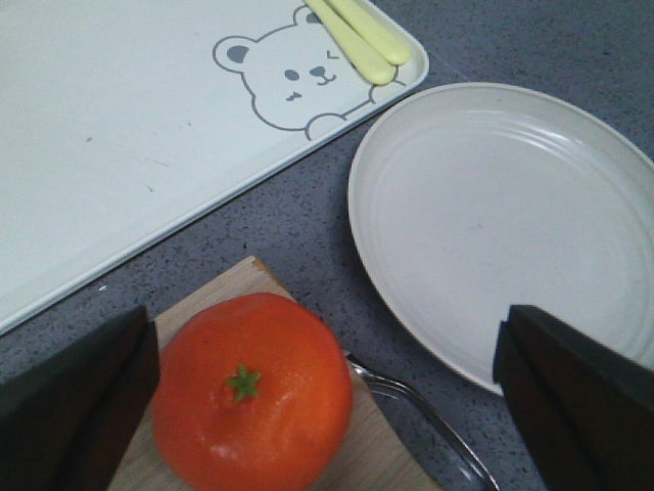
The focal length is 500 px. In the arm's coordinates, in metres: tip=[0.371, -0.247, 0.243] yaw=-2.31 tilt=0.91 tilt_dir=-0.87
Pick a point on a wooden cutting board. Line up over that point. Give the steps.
Wooden cutting board: at (371, 460)
Spot straight below the gripper: (292, 411)
Error right in the picture ≈ 0.040 m
Error up in the picture ≈ -0.008 m
Picture right, in the arm's axes = (cos(yaw), sin(yaw)) = (cos(-2.31), sin(-2.31)) = (-0.674, -0.739)
Picture up, in the arm's axes = (-sin(yaw), cos(yaw)) = (0.739, -0.674)
Move = error right * picture right + error up * picture up = 0.040 * (-0.674, -0.739) + (-0.008) * (0.739, -0.674) = (-0.033, -0.024) m
Target = tip + move = (0.371, -0.247) + (-0.033, -0.024) = (0.338, -0.271) m
Distance to move = sqrt((-0.033)^2 + (-0.024)^2) = 0.041 m
Lined up before moving (within 0.02 m)? 0.041 >= 0.02, so no
